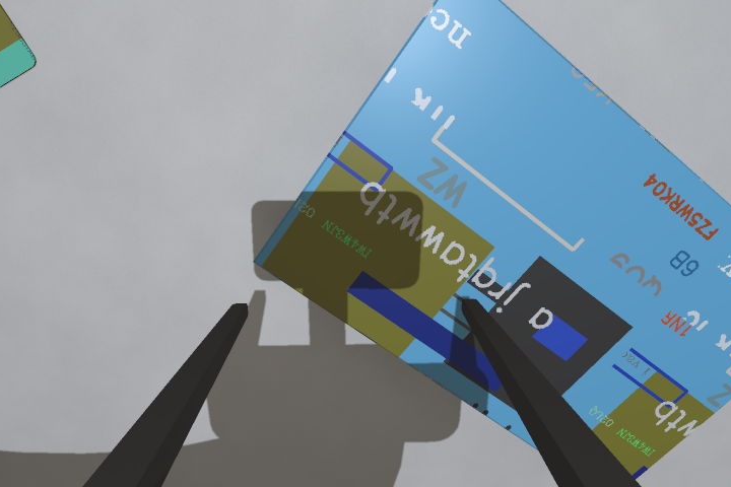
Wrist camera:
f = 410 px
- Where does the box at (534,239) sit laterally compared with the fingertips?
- Best guess: 6.2 centimeters to the right.
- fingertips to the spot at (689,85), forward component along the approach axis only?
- Approximately 3.7 centimeters.
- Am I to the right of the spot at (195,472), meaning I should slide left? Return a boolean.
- True
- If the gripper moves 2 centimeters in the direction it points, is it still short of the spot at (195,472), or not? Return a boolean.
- True
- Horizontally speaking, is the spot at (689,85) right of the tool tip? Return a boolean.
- True
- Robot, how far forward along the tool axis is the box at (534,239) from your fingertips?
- The box at (534,239): 0.5 centimeters.
